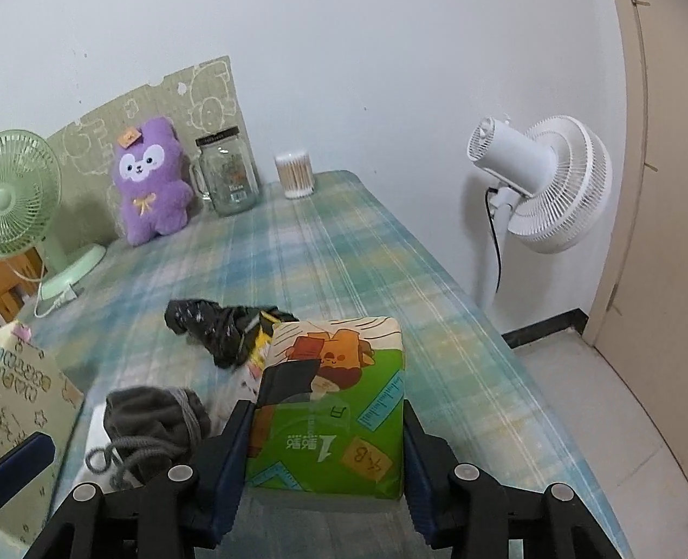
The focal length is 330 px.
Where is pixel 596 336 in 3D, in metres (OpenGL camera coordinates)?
(0.969, -0.176, -0.996)

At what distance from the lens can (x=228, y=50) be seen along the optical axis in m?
0.476

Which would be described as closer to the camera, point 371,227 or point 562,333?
point 371,227

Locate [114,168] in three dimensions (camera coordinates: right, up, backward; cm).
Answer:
(-40.8, 21.9, -48.0)

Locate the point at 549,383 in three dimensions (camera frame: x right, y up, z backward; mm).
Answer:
(722, -332, -959)

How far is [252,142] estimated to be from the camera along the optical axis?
1.904ft

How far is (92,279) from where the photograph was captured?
0.442 meters

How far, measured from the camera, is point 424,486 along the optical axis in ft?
0.227

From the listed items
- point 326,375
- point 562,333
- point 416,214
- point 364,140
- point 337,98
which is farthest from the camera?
point 562,333

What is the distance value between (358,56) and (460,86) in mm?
224

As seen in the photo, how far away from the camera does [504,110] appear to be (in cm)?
63.8

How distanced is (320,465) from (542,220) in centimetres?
58.9

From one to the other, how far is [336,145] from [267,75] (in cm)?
19.5

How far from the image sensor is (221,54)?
18.77 inches

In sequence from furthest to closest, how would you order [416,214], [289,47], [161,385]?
[416,214]
[289,47]
[161,385]

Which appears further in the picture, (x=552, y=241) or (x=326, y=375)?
(x=552, y=241)

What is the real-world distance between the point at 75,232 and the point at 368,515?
2.513ft

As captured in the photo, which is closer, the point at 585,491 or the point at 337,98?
the point at 585,491

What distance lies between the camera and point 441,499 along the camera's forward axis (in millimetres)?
64

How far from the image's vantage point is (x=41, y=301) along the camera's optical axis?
42.5cm

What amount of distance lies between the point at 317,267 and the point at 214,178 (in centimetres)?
28.4

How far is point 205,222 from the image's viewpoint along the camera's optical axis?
0.521m

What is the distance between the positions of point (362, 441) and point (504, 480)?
0.104 meters
